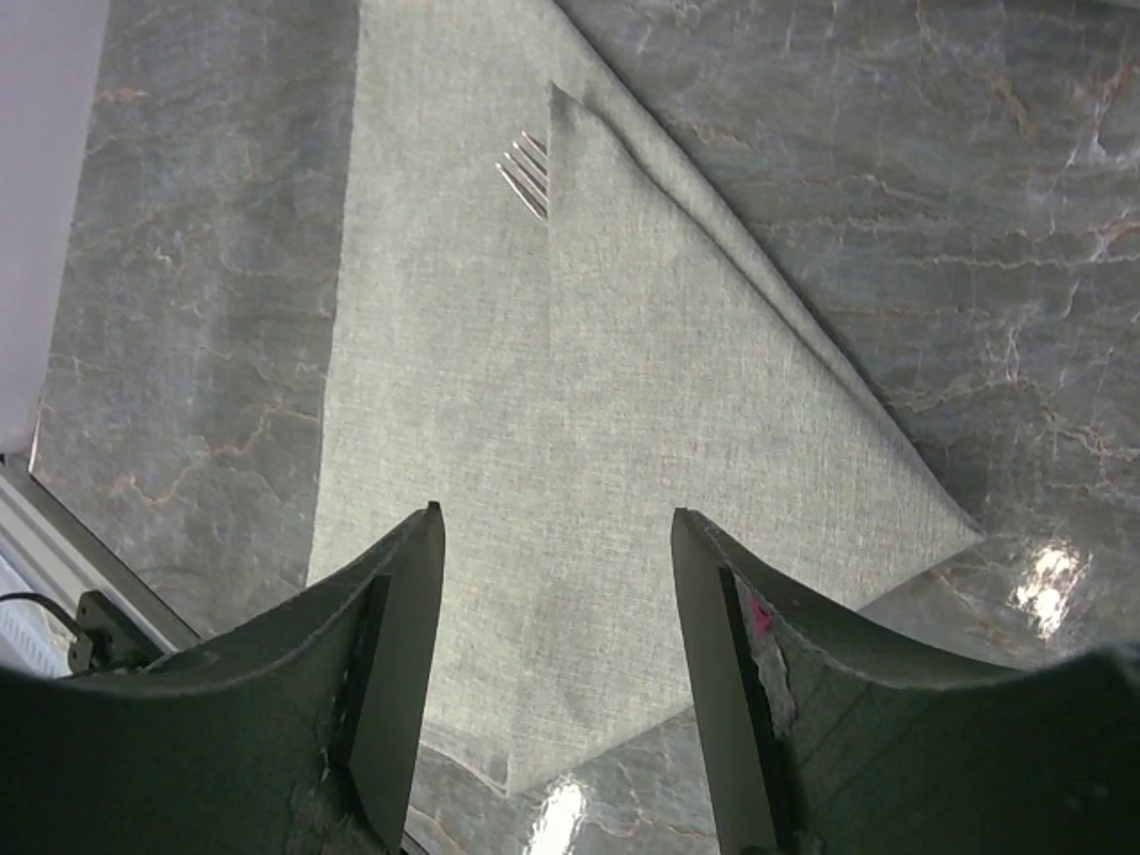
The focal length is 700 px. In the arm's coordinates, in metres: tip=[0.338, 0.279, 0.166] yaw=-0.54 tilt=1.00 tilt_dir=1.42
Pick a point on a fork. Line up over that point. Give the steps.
Fork: pixel (524, 161)
Going straight down, the gripper lands at: (746, 491)
Error right in the picture ≈ -0.101 m
Error up in the picture ≈ 0.151 m
Picture right, in the arm's axes = (cos(yaw), sin(yaw)) = (cos(-0.54), sin(-0.54)) = (0.858, -0.514)
Picture up, in the arm's axes = (-sin(yaw), cos(yaw)) = (0.514, 0.858)
Move = error right · picture right + error up · picture up = -0.101 · (0.858, -0.514) + 0.151 · (0.514, 0.858) = (-0.009, 0.181) m
Target = tip + move = (0.338, 0.279) + (-0.009, 0.181) = (0.329, 0.460) m
Length of the move = √((-0.009)² + 0.181²) = 0.181 m
Lined up already (within 0.02 m)? 0.181 ≥ 0.02, so no
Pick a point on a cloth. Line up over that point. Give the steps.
Cloth: pixel (567, 378)
Going straight down, the gripper lands at: (746, 491)
Error right in the picture ≈ -0.080 m
Error up in the picture ≈ 0.049 m
Picture right, in the arm's axes = (cos(yaw), sin(yaw)) = (cos(-0.54), sin(-0.54)) = (0.858, -0.514)
Picture up, in the arm's axes = (-sin(yaw), cos(yaw)) = (0.514, 0.858)
Move = error right · picture right + error up · picture up = -0.080 · (0.858, -0.514) + 0.049 · (0.514, 0.858) = (-0.043, 0.083) m
Target = tip + move = (0.338, 0.279) + (-0.043, 0.083) = (0.295, 0.362) m
Length of the move = √((-0.043)² + 0.083²) = 0.093 m
Lined up already (within 0.02 m)? 0.093 ≥ 0.02, so no
